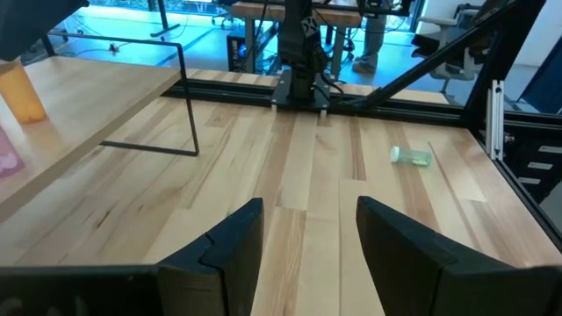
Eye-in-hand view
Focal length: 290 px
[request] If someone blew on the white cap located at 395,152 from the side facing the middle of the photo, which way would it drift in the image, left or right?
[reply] Right.
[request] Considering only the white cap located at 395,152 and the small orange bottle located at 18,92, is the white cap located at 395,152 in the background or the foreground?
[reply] The background.
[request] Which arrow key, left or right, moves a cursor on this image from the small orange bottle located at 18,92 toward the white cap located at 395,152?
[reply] Right.
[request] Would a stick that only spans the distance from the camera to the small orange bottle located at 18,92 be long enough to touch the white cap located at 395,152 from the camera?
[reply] No.
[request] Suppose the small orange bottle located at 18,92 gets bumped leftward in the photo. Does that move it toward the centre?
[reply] No.
